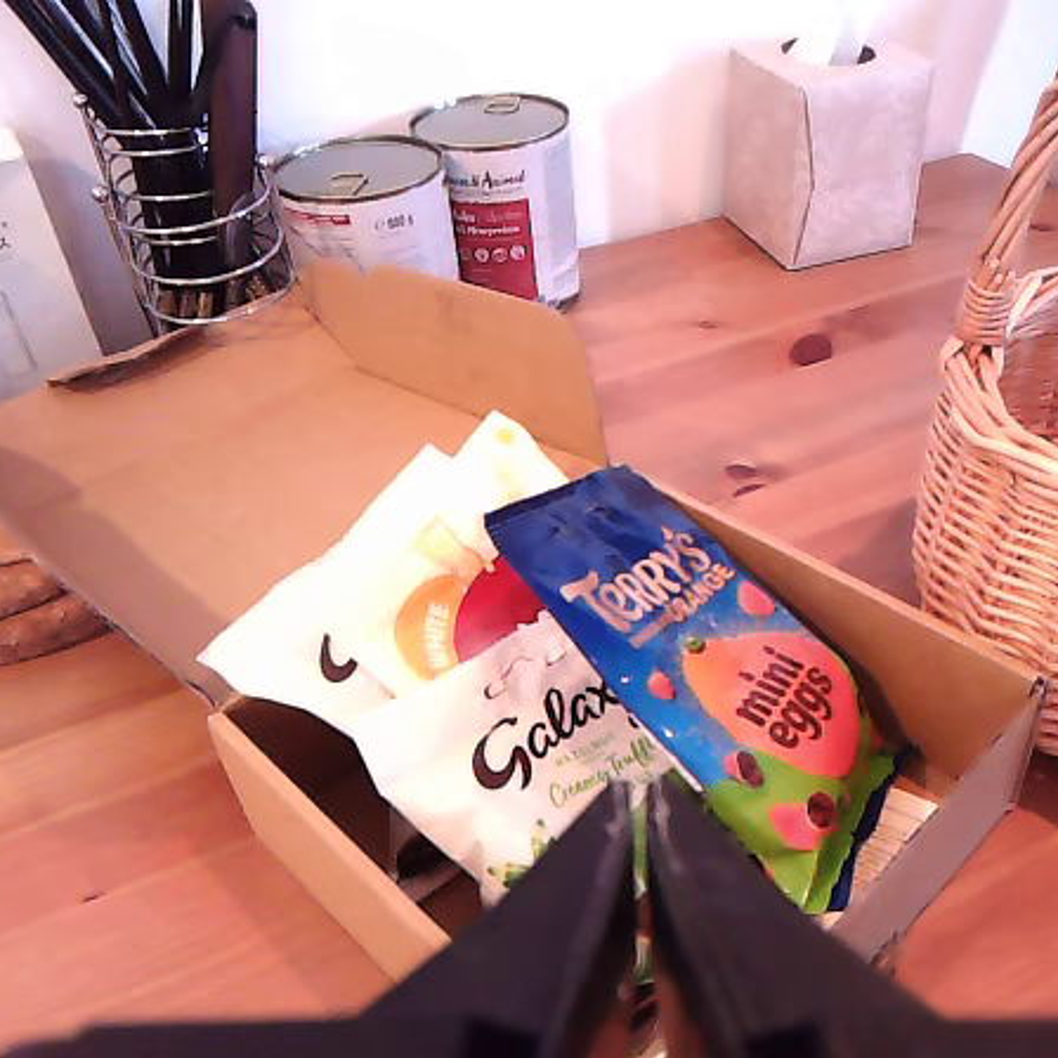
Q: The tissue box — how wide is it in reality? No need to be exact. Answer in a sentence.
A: That'd be about 6 inches.
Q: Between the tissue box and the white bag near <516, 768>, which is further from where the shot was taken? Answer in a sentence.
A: The tissue box sits farther back.
